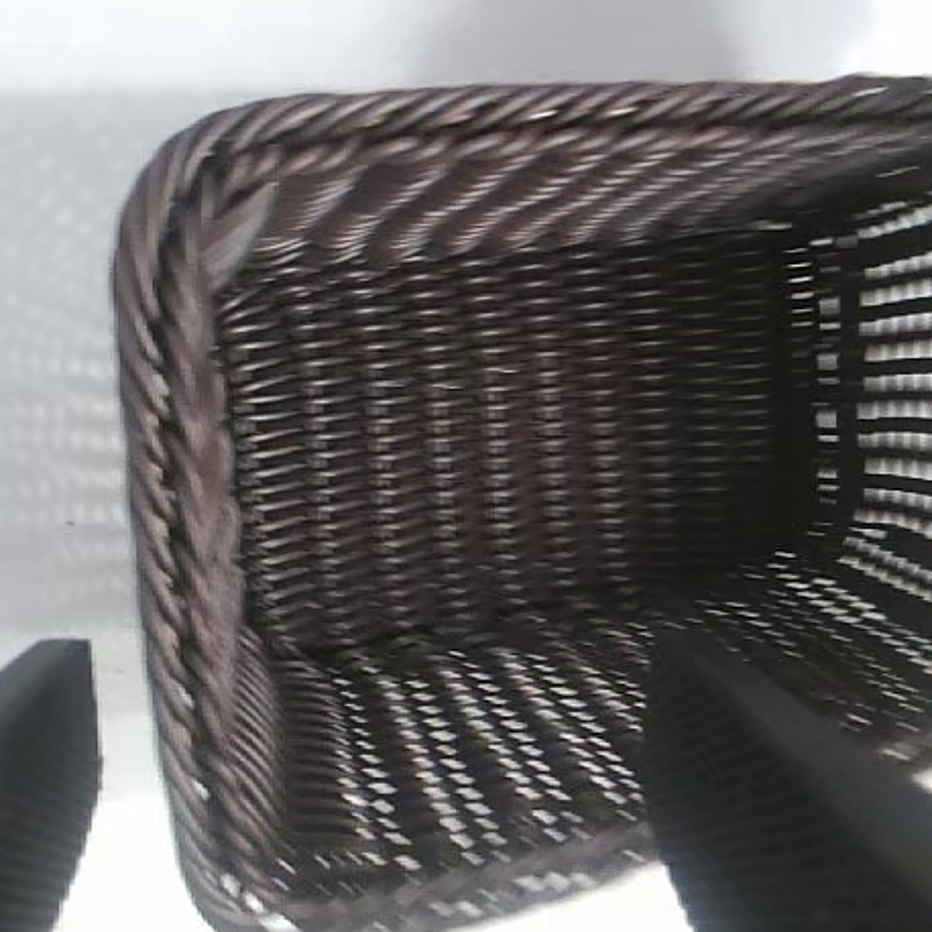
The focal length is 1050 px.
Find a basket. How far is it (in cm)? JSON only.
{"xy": [515, 381], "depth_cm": 32.4}
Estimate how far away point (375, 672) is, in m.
0.311
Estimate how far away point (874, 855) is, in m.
0.077
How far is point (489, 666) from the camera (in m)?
0.311
